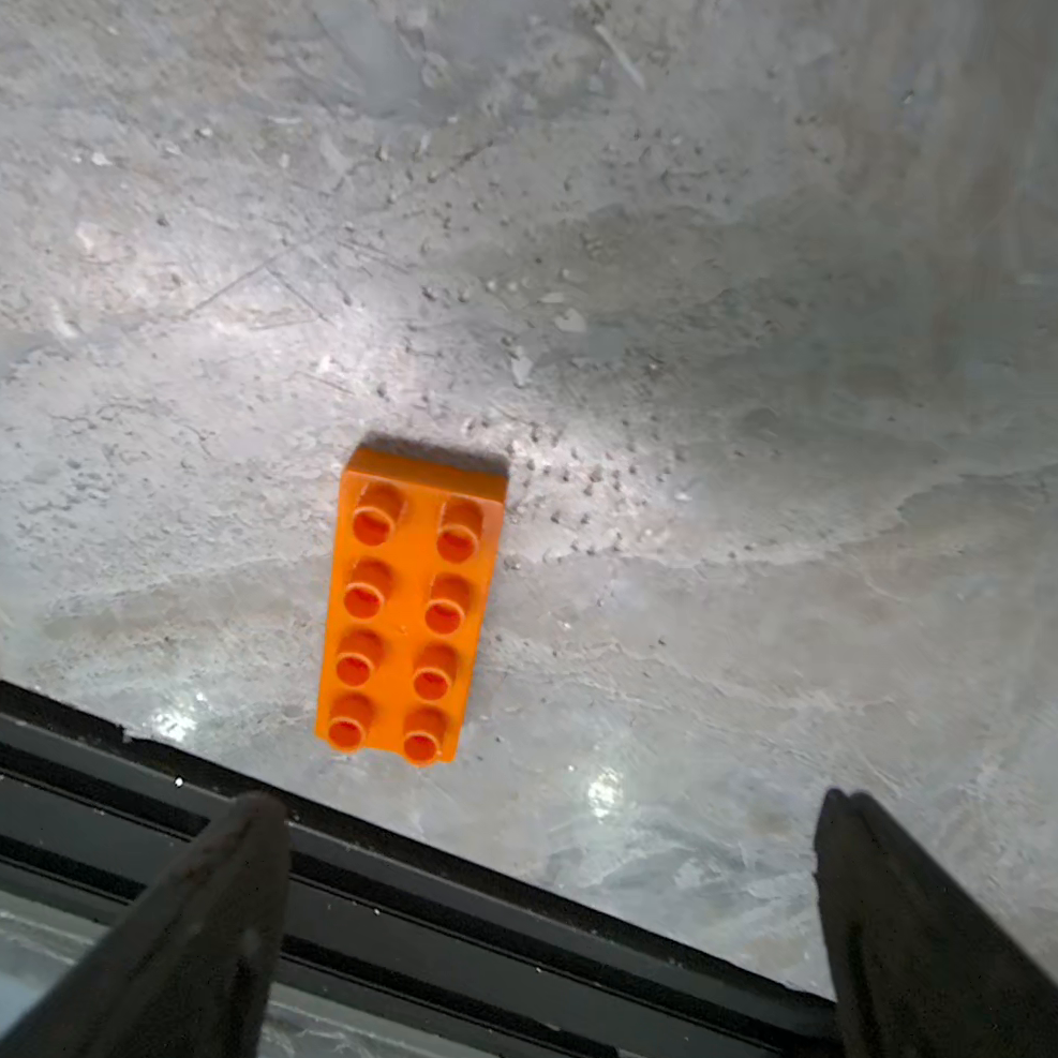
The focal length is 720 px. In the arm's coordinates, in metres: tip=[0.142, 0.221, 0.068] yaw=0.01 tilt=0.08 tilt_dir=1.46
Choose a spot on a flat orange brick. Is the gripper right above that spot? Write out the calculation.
Flat orange brick: at (407, 608)
Spot straight below the gripper: (541, 556)
Offset right in the image ≈ -0.027 m
Offset up in the image ≈ -0.006 m
Image right, in the arm's axes = (cos(yaw), sin(yaw)) = (cos(0.01), sin(0.01)) = (1.000, 0.010)
Image up, in the arm's axes = (-sin(yaw), cos(yaw)) = (-0.010, 1.000)
Move = offset right × image right + offset up × image up = -0.027 × (1.000, 0.010) + (-0.006) × (-0.010, 1.000) = (-0.027, -0.006) m
New position = tip + move = (0.142, 0.221) + (-0.027, -0.006) = (0.115, 0.215) m
Length of the move = √((-0.027)² + (-0.006)²) = 0.028 m
Lined up (within 0.02 m)? 0.028 ≥ 0.02, so no
